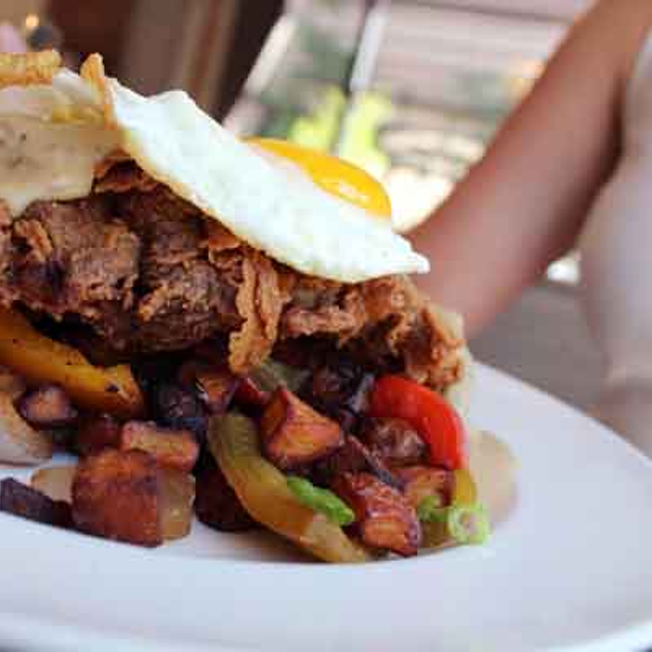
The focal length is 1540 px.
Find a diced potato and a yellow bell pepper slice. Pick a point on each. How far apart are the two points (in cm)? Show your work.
Diced potato: pixel (118, 497), depth ≈ 31.6 cm
Yellow bell pepper slice: pixel (56, 364), depth ≈ 36.5 cm
Difference across the image ≈ 3.2 cm
Depth difference = 36.5 − 31.6 = 4.9 cm
Total distance = √(difference across the image² + depth difference²) = √(3.2² + 4.9²) = 5.9 cm
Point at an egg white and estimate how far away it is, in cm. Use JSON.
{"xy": [224, 178], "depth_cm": 36.0}
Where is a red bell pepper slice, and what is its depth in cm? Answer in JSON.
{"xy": [422, 418], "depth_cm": 39.3}
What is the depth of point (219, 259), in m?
0.37
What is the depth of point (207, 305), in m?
0.37
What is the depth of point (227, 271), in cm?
37.0
